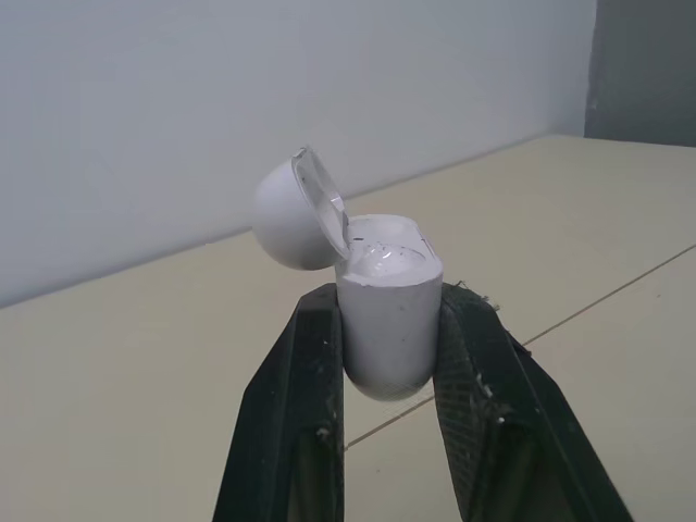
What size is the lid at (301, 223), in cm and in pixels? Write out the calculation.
True size ≈ 1.9 cm
Opposite edges: (274, 169), (323, 267)
Size in the image = √((323 - 274)² + (267 - 169)²) = 110 px
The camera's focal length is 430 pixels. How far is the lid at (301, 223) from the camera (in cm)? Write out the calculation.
Distance from the camera = focal length × true size / size in the image = 430 × 1.9 / 110 = 7.4 cm
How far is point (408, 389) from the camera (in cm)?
8.3
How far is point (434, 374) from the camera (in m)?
0.086
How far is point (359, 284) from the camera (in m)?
0.075
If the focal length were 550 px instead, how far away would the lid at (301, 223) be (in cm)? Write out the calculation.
Distance from the camera = focal length × true size / size in the image = 550 × 1.9 / 110 = 9.5 cm
